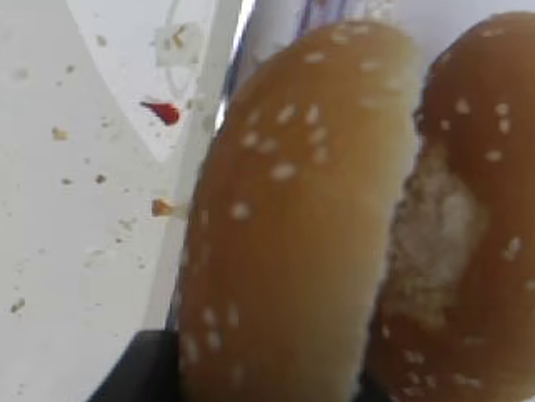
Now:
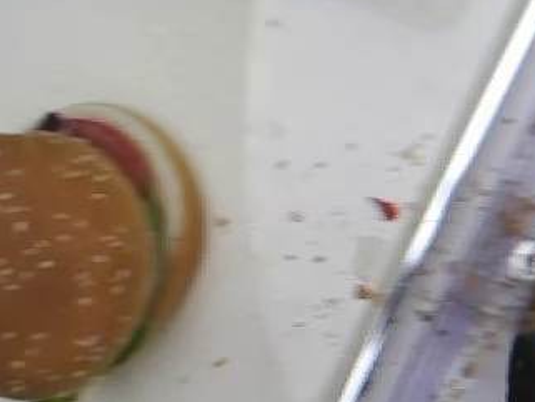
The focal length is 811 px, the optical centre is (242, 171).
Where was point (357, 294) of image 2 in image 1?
[153, 211]
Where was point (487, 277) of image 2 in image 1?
hidden
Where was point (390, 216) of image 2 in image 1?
[168, 120]
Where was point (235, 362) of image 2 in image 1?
[34, 303]
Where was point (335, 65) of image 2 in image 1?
out of view
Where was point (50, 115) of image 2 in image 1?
out of view
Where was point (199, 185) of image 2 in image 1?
out of view
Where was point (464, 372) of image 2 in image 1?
hidden
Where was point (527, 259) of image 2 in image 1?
hidden
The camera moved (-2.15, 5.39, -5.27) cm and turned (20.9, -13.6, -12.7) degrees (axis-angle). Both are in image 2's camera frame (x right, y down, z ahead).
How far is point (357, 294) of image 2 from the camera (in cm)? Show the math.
Same point in image 1: (153, 211)
Lens distortion: small
With the camera's turn undone = (153, 211) rotated by (-20.9, 13.6, 12.7) degrees = (305, 526)
Disparity in y = 526 - 294 = 232 px
Pixels from centre = 526 - 171 = 355 px
Depth = (focal length · move down - pixels from centre · move ahead) / disparity = (811 · 5.39 - 355 · (-5.27)) / 232 = (4371.29 - (-1870.85)) / 232 = 6242.14 / 232 = 26.9 cm
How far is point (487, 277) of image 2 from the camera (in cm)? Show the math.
Same point in image 1: hidden, so can't triangulate
Depth ≈ 25.9 cm
